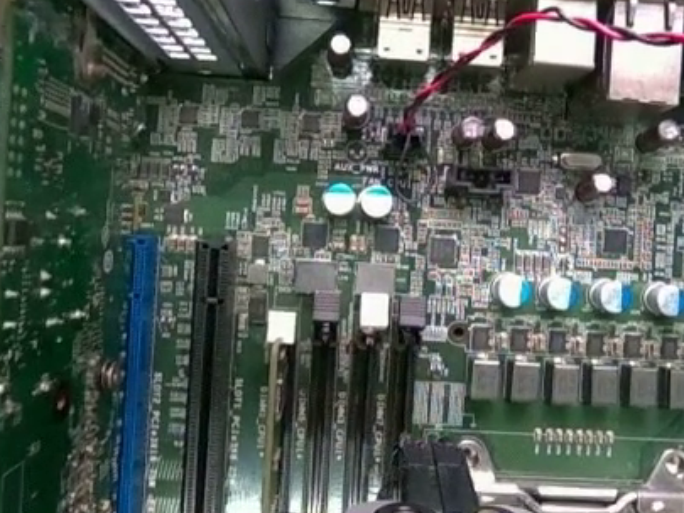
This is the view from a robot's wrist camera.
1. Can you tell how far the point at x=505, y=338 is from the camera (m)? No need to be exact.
0.17 m
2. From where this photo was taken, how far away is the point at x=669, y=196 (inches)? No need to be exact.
7 in
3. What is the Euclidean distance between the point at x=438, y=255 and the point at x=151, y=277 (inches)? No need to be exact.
3 in
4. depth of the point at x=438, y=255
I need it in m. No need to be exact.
0.17 m
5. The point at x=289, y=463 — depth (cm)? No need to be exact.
17 cm
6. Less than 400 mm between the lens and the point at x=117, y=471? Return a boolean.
true
